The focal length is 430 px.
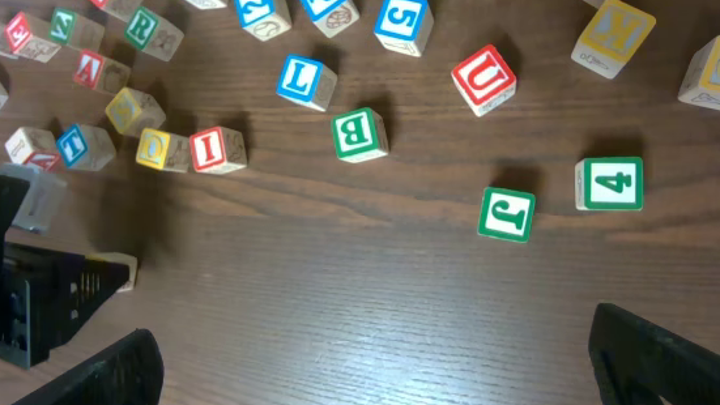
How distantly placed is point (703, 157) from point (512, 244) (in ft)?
0.40

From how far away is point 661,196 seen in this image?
0.26 metres

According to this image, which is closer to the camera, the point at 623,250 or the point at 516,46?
the point at 623,250

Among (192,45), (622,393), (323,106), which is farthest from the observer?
(192,45)

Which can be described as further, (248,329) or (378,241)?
(248,329)

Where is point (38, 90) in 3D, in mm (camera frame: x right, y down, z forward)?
(-333, -116, 433)

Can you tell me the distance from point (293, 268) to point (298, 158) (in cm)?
8.7

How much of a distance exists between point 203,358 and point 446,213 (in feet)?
0.79

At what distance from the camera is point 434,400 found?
11.80 inches

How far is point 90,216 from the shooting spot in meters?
0.41

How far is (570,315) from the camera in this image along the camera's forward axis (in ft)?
0.90

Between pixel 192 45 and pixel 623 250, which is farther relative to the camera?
pixel 192 45

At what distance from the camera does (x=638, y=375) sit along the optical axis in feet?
0.26

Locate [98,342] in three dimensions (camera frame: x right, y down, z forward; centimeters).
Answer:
(-24.8, 13.3, 40.0)

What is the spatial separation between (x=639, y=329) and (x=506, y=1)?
10.68 inches

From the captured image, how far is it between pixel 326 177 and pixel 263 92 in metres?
0.09

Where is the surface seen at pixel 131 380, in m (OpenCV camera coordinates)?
(-0.046, 0.036, 0.085)

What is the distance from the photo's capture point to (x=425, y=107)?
12.06 inches

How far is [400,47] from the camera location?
0.982ft

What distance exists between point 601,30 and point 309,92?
0.19m

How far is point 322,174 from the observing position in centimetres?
33.1

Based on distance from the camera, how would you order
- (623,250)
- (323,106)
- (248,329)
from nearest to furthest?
(623,250), (323,106), (248,329)

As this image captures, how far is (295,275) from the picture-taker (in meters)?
0.34
